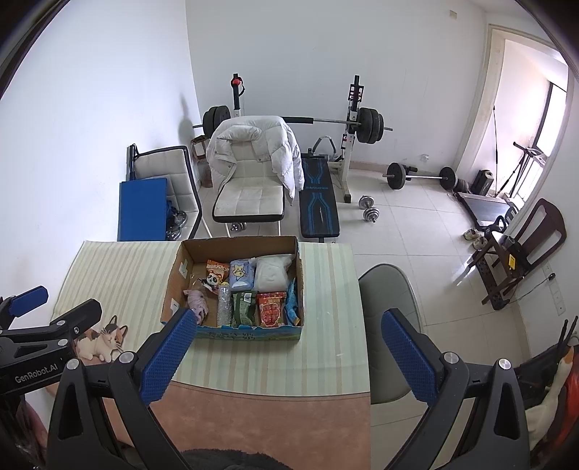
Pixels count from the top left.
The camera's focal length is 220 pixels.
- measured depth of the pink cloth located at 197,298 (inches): 22.3
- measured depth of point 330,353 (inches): 20.6
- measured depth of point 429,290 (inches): 55.3
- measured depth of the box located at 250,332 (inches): 18.5
